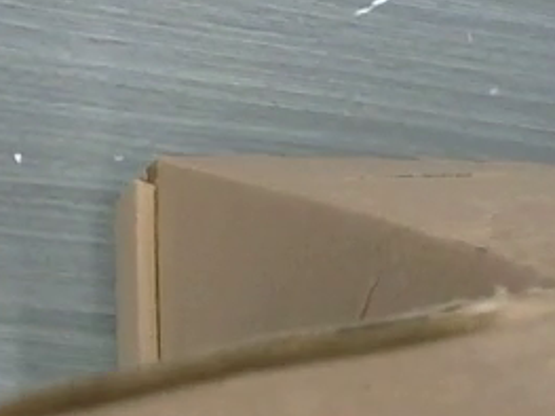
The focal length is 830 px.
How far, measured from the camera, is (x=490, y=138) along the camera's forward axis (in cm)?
35.4

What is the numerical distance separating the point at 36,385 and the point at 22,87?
4.34 inches

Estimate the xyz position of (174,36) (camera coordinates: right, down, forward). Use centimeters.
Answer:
(-4.0, -6.5, 32.9)

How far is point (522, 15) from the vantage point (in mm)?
369

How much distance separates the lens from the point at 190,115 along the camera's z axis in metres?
0.32

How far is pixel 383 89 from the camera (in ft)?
1.14

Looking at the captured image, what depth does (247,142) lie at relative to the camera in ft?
1.07

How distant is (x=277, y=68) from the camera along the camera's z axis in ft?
1.10

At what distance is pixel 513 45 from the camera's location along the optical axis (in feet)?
1.20

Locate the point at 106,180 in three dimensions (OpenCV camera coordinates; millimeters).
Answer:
(-64, -10, 311)

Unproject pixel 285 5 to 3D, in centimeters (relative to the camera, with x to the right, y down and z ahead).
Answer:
(0.3, -8.0, 34.3)

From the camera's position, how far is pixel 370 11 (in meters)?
0.35

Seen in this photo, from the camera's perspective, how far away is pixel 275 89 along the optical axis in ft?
1.10
